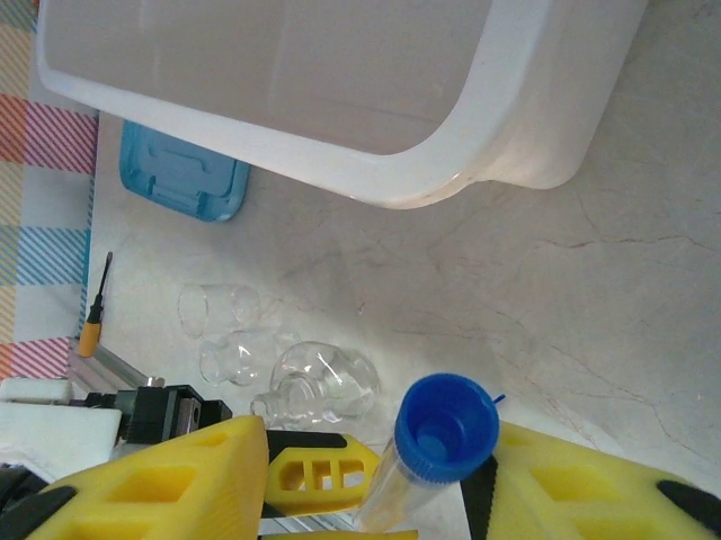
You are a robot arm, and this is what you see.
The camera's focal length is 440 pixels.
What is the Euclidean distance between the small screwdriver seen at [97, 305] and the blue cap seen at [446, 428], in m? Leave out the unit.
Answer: 0.665
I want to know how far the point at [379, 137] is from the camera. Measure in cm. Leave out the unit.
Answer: 32.5
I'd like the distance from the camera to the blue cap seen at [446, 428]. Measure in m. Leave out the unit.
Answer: 0.072
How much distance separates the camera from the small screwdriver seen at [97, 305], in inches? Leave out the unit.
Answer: 24.4
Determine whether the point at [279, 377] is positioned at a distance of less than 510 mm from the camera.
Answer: Yes.
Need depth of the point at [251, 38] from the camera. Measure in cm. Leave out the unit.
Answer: 36.7
